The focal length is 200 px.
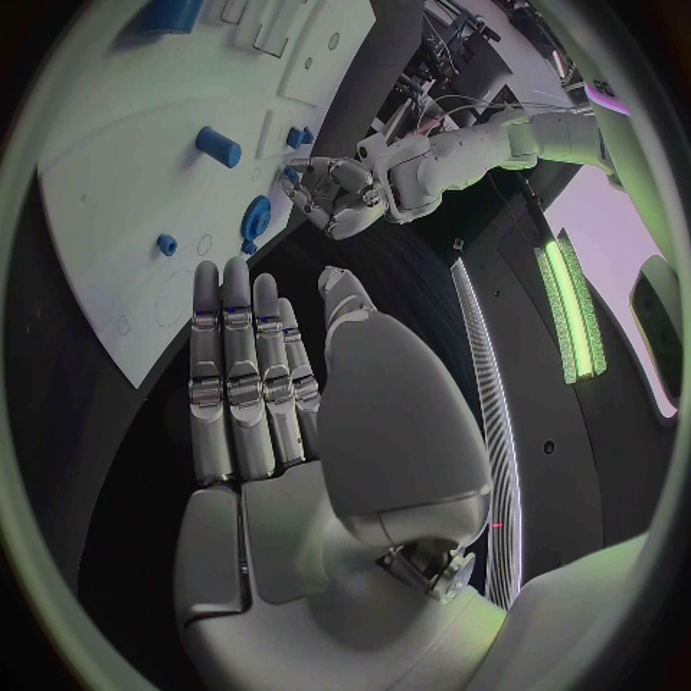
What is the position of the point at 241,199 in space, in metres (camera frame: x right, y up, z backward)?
(-0.131, 0.155, -0.209)

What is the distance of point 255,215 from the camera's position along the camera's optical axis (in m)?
0.25

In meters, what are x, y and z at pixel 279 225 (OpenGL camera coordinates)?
(-0.135, 0.214, -0.389)

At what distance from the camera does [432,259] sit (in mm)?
2544

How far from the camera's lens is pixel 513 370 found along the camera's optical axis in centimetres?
148.6

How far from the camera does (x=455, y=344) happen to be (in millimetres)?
1890

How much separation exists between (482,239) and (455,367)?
2.03 m

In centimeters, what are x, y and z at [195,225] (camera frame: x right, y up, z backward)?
(-15.4, 10.2, -15.6)

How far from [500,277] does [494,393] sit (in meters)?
1.28

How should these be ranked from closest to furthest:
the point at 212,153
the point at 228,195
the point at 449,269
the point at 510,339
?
the point at 212,153 < the point at 228,195 < the point at 510,339 < the point at 449,269

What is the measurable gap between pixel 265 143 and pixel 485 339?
2564 millimetres

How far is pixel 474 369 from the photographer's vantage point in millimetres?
1955

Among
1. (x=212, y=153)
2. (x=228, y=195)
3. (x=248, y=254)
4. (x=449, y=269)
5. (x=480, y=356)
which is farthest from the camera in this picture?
(x=449, y=269)

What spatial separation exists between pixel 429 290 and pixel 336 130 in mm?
1956

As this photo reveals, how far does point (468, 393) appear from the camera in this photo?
5.436ft

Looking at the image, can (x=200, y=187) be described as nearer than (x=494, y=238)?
Yes

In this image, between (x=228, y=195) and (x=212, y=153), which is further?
(x=228, y=195)

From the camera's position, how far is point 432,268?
2.38 m

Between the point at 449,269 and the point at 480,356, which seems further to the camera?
the point at 449,269

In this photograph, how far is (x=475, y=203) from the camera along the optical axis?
2.25 meters

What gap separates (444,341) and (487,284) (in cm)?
122.1

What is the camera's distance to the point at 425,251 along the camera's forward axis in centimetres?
250.5

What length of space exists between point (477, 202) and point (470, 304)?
1353 millimetres
